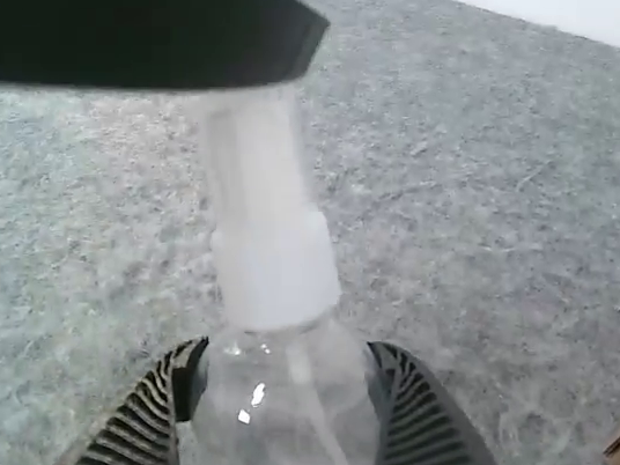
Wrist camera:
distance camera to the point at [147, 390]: 0.104 m
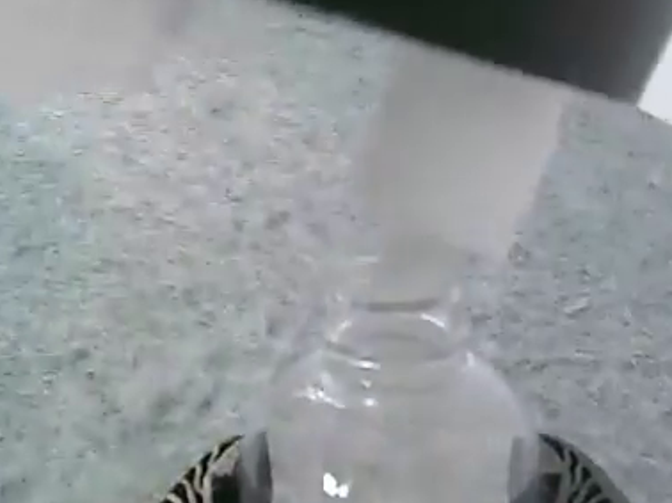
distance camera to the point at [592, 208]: 0.389 m
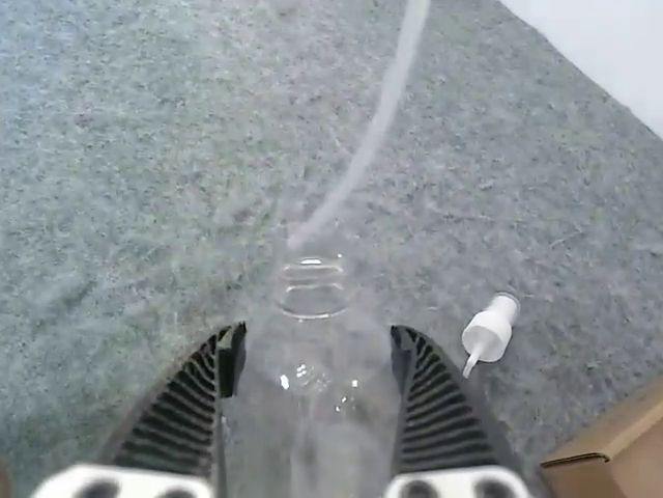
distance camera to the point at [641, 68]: 0.412 m
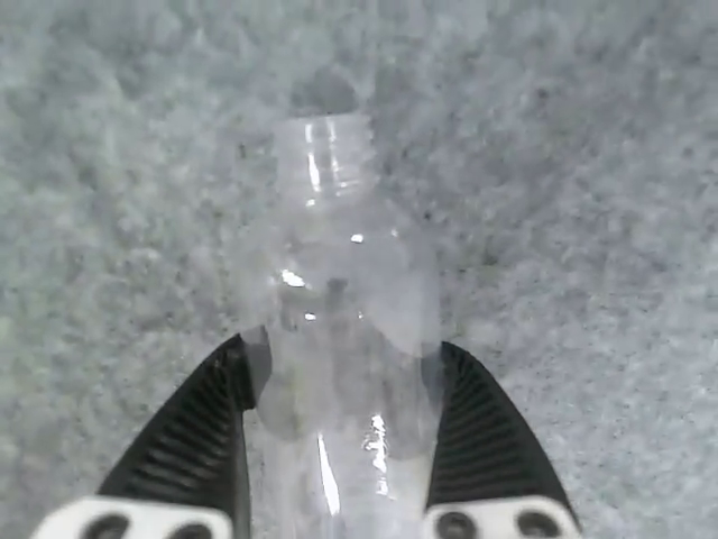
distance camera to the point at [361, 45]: 0.110 m
